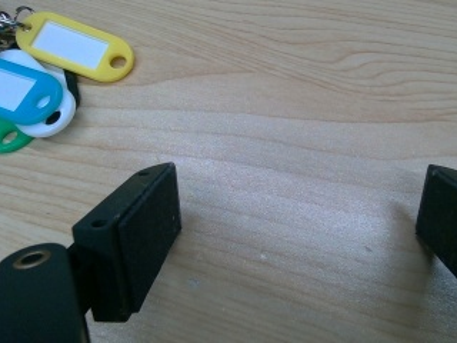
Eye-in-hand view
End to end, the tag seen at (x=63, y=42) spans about 4.6 centimetres.
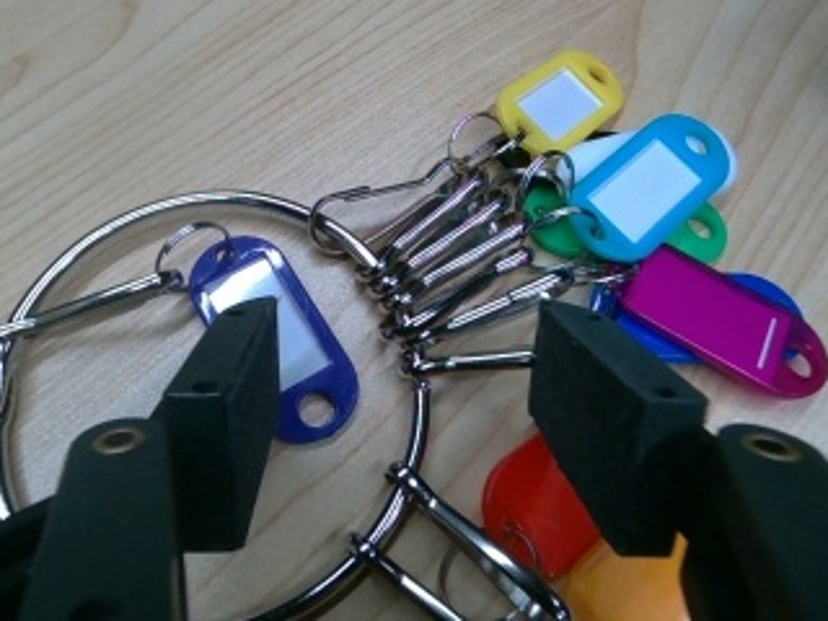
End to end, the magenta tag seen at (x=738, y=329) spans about 4.2 centimetres.
